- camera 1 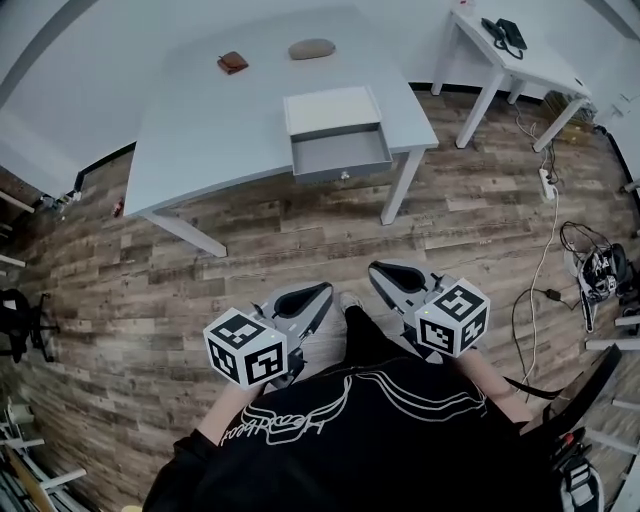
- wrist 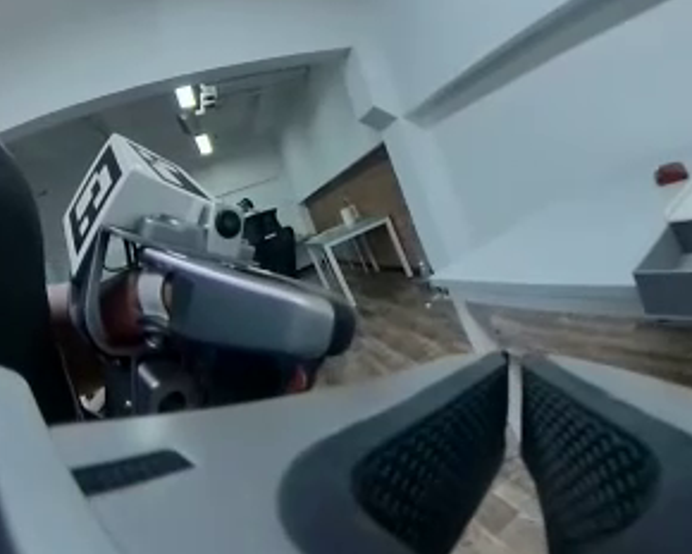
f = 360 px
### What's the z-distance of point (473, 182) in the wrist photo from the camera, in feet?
7.2 ft

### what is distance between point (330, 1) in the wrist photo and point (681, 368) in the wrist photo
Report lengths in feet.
9.9 ft

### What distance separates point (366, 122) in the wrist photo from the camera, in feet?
8.6 ft

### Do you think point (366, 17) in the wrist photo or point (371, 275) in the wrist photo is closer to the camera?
point (366, 17) in the wrist photo

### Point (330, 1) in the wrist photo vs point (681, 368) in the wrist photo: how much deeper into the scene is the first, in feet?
4.3 ft

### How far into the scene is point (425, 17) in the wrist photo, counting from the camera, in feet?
5.6 ft

